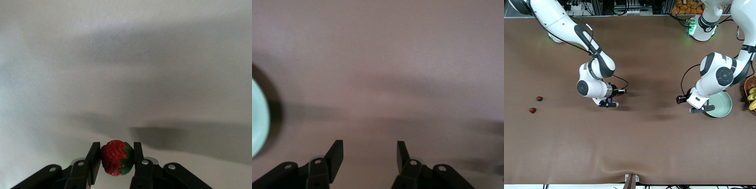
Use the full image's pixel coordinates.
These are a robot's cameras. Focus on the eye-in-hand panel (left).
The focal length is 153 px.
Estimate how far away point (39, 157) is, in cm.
34.1
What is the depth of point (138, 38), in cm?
13.7
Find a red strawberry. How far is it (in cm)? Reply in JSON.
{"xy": [112, 157], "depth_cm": 13.1}
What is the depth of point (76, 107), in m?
0.213
